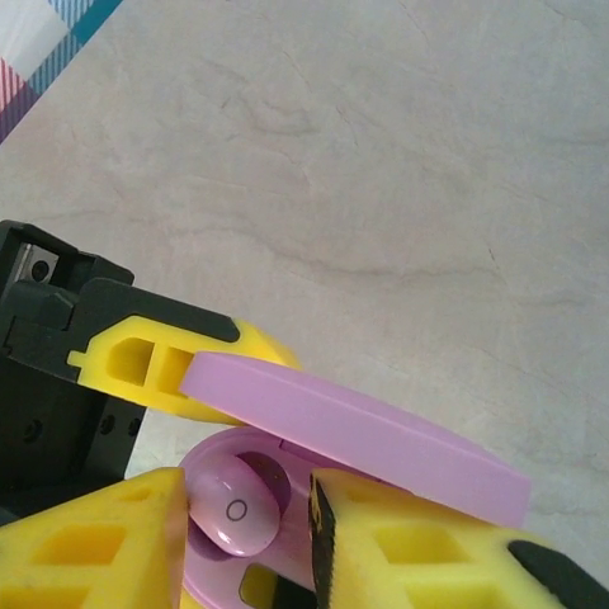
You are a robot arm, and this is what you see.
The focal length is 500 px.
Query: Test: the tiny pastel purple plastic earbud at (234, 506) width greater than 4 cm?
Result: No.
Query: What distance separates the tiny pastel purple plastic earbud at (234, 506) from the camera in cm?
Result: Approx. 9.2 cm.
